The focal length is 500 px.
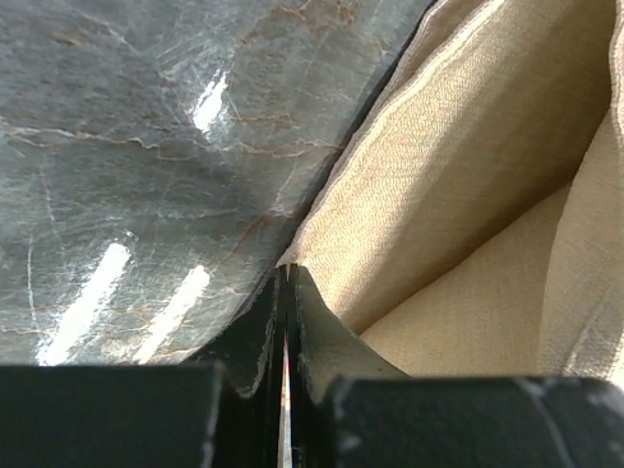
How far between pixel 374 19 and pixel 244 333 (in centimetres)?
7.3

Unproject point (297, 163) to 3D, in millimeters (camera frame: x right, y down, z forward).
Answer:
(-4, -18, 130)

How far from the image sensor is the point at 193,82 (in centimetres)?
9.5

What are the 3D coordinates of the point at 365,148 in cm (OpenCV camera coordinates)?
(1.4, -2.3, 13.5)

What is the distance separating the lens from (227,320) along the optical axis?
0.548 feet

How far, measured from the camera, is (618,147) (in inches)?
4.44

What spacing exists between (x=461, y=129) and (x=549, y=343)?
64 mm

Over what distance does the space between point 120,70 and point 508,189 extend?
139 mm

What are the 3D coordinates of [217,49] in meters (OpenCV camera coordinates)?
(-0.018, -0.035, 0.092)

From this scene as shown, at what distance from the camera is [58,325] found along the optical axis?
122 mm

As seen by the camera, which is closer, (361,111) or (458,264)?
(361,111)

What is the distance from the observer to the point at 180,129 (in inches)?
3.97

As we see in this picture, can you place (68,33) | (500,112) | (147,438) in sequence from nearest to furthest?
1. (147,438)
2. (68,33)
3. (500,112)

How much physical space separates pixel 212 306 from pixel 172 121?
0.073 m

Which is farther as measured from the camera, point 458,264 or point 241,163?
point 458,264

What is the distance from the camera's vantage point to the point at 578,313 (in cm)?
11.4

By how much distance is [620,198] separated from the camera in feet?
0.359

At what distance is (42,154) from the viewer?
8.8 centimetres

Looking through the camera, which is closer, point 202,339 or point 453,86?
point 453,86

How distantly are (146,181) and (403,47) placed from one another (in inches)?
2.71

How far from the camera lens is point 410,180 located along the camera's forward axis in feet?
0.504

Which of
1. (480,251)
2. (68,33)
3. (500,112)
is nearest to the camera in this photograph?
(68,33)

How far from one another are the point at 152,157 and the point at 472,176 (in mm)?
107
